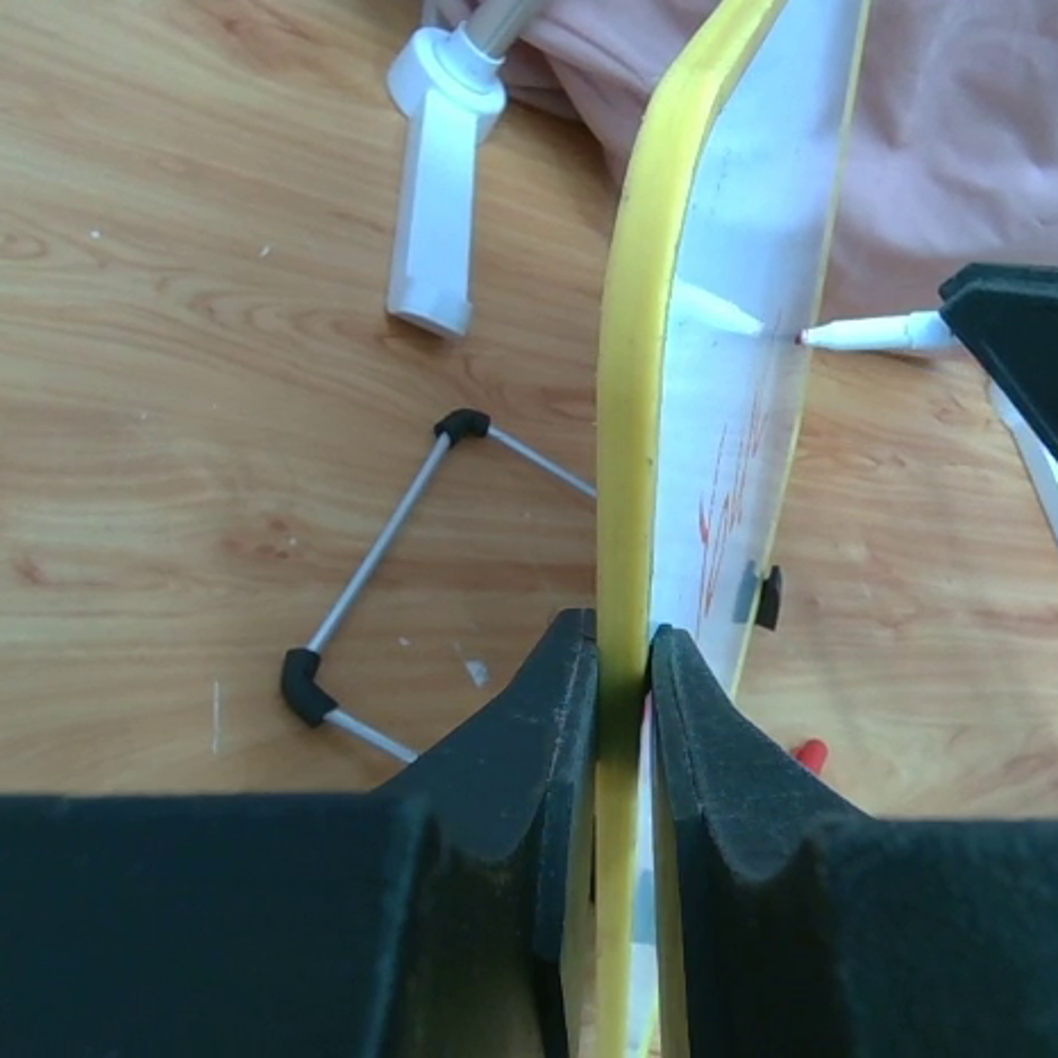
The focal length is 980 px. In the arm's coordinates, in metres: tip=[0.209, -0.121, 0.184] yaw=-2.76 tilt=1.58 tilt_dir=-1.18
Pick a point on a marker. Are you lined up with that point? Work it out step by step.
Marker: pixel (882, 332)
Going straight down, the gripper lands at: (623, 644)
Error right in the picture ≈ 0.077 m
Error up in the picture ≈ 0.128 m
Picture right, in the arm's axes = (cos(yaw), sin(yaw)) = (cos(-2.76), sin(-2.76)) = (-0.928, -0.372)
Picture up, in the arm's axes = (-sin(yaw), cos(yaw)) = (0.372, -0.928)
Move = error right × picture right + error up × picture up = 0.077 × (-0.928, -0.372) + 0.128 × (0.372, -0.928) = (-0.024, -0.147) m
Target = tip + move = (0.209, -0.121) + (-0.024, -0.147) = (0.185, -0.268) m
Length of the move = √((-0.024)² + (-0.147)²) = 0.149 m
Lined up (within 0.02 m)? 0.149 ≥ 0.02, so no
